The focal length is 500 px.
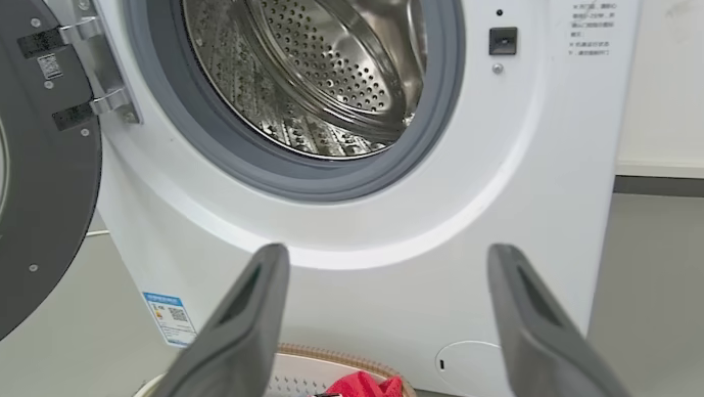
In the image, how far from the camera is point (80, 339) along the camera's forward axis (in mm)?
906

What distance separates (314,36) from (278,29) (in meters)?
0.06

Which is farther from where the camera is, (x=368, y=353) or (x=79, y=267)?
(x=79, y=267)

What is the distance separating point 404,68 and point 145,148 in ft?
1.43

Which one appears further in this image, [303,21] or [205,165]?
[303,21]

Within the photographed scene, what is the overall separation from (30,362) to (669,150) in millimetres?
1247

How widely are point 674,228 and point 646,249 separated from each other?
0.09m

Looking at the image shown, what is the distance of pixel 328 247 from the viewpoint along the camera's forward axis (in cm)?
59.1

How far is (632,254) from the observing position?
880 mm

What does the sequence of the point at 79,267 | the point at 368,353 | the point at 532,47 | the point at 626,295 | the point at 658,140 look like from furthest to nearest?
the point at 79,267, the point at 658,140, the point at 626,295, the point at 368,353, the point at 532,47

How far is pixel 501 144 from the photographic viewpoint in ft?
1.50

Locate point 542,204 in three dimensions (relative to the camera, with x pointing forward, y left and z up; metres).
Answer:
(0.455, -0.174, -0.005)

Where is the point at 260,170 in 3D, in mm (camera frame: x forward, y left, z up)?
(579, 104, 32)

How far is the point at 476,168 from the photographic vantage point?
0.48 metres

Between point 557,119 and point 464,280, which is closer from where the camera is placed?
point 557,119

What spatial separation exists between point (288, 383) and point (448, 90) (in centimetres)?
40.3

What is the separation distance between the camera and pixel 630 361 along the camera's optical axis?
0.69 meters

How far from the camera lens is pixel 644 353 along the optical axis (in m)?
0.69

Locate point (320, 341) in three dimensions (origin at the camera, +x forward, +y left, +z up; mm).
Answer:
(666, 43, -190)

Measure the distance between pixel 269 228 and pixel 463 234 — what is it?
235 mm

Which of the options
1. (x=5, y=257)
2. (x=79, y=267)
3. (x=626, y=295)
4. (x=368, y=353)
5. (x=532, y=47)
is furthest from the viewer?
(x=79, y=267)

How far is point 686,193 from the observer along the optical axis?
0.99 metres

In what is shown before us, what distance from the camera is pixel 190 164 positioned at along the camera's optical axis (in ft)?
1.97
